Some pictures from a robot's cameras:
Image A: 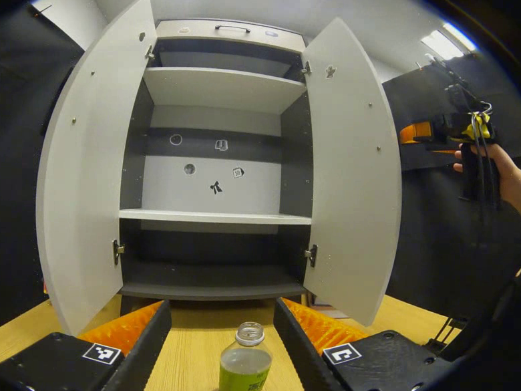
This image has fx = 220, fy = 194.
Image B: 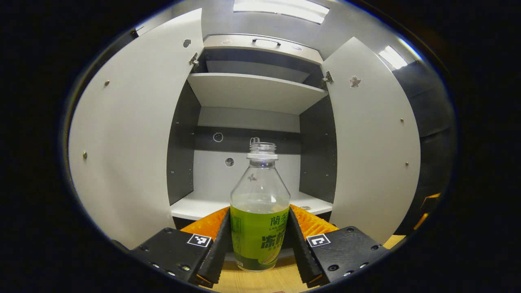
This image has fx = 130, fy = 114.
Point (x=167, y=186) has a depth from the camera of 220 millimeters.
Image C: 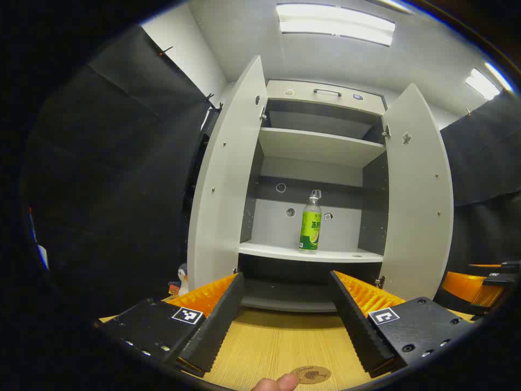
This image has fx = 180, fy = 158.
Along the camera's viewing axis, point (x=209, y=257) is 268 millimeters out.
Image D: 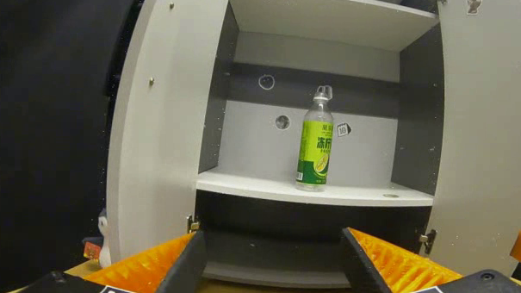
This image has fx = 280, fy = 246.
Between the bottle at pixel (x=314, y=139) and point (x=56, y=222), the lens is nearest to the bottle at pixel (x=314, y=139).
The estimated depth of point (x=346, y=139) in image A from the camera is 387 millimeters.
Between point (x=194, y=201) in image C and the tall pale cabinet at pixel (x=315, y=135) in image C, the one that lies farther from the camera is the tall pale cabinet at pixel (x=315, y=135) in image C.
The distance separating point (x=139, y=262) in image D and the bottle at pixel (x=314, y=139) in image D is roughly 414 millimeters.
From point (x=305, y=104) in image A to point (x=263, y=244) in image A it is 525 millimeters.
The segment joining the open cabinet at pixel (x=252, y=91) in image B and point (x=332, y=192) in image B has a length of 455 millimeters.
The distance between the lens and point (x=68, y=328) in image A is 127 millimeters.
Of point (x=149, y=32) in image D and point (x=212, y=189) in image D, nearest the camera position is point (x=149, y=32) in image D.
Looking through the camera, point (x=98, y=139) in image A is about 246 millimeters away.
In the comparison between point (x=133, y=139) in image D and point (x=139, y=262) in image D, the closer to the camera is point (x=139, y=262) in image D.
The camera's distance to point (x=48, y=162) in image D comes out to 633 millimeters.
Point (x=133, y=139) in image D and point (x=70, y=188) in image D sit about 732 millimeters from each other.
